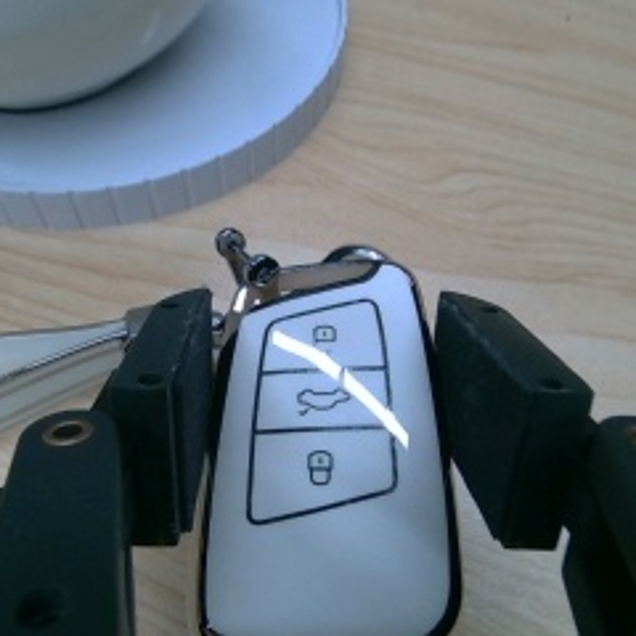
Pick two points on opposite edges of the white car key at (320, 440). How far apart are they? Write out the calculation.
True size ≈ 2.9 cm
Edge pixels: (218, 434), (440, 448)
Apparent size = √((440 - 218)² + (448 - 434)²) = 222 px
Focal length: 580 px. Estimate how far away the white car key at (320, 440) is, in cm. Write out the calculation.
Depth = focal length × true size / apparent size = 580 × 2.9 / 222 = 7.6 cm
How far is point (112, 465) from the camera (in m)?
0.06
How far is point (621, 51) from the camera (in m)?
0.21
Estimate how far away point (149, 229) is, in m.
0.16
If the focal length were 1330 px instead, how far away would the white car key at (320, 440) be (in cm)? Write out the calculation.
Depth = focal length × true size / apparent size = 1330 × 2.9 / 222 = 17.4 cm
